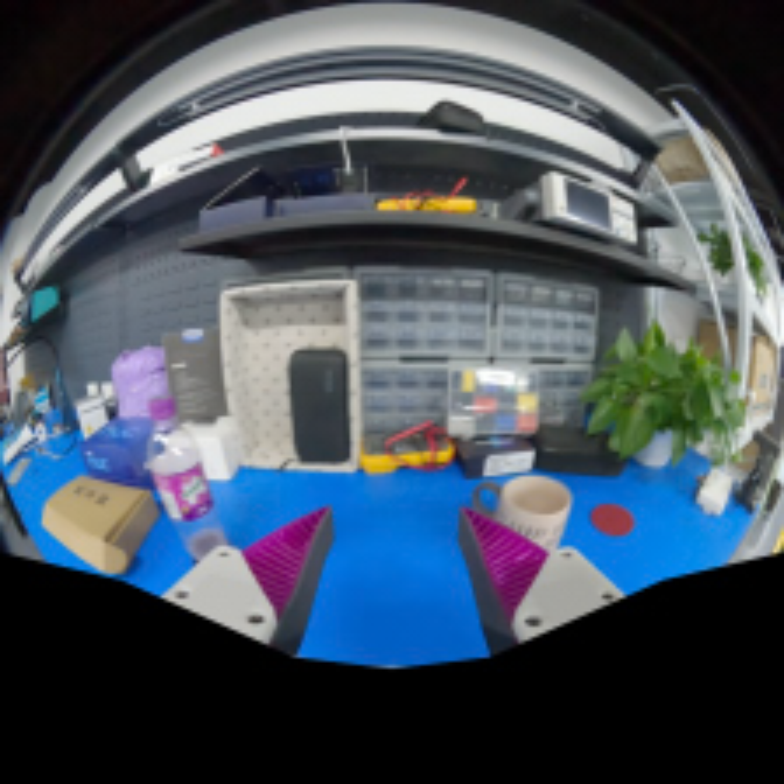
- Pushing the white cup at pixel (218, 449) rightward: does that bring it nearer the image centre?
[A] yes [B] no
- [A] yes
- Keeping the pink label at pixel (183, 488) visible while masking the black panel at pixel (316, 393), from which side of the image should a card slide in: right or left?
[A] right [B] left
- [A] right
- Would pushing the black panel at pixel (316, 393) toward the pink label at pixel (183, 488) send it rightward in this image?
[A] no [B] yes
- [A] no
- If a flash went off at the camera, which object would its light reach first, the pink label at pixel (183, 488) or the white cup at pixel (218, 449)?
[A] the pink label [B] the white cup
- [A] the pink label
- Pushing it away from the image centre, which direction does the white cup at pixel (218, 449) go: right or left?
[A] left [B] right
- [A] left
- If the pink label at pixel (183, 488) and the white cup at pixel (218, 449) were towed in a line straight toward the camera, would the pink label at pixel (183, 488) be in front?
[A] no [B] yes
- [B] yes
